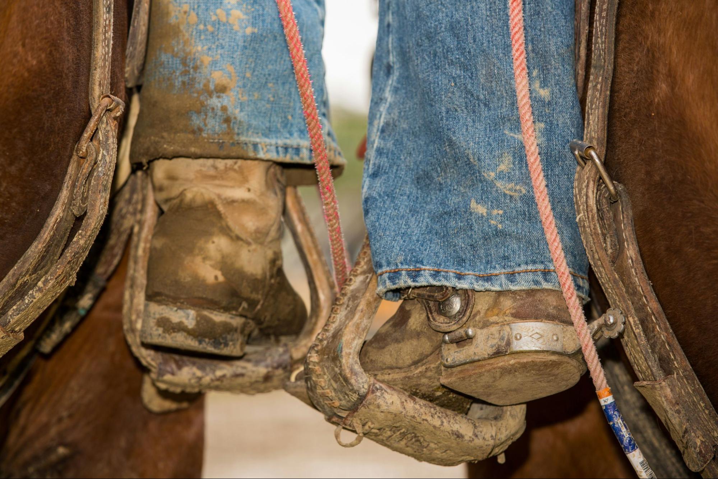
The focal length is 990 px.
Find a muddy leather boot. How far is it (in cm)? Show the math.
Position in the image: (477, 347)
Endpoints: (362, 349), (578, 345)
Span in pixels = sqrt((578 - 362)^2 + (349 - 345)^2) = 216 px
Real span: about 17.1 cm
Distance = focal length * real span / span in pixels = 990 * 17.1 / 216 = 78.4 cm
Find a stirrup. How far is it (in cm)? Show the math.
Position in the image: (388, 401)
Endpoints: (319, 332), (485, 457)
Span in pixels = sqrt((485 - 319)^2 + (457 - 332)^2) = 208 px
Real span: about 17.3 cm
Distance = focal length * real span / span in pixels = 990 * 17.3 / 208 = 82.3 cm
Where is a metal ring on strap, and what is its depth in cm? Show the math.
Position in the image: (596, 159)
Endpoints: (574, 140), (617, 200)
Span in pixels = sqrt((617 - 574)^2 + (200 - 140)^2) = 74 px
Real span: about 5.8 cm
Distance = focal length * real span / span in pixels = 990 * 5.8 / 74 = 77.6 cm
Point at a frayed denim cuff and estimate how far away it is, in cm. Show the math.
Position in the image: (473, 281)
Endpoints: (378, 279), (587, 281)
Span in pixels = sqrt((587 - 378)^2 + (281 - 279)^2) = 209 px
Real span: about 16.5 cm
Distance = focal length * real span / span in pixels = 990 * 16.5 / 209 = 78.2 cm
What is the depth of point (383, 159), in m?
0.848
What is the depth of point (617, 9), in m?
0.777
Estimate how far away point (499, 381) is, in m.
0.772
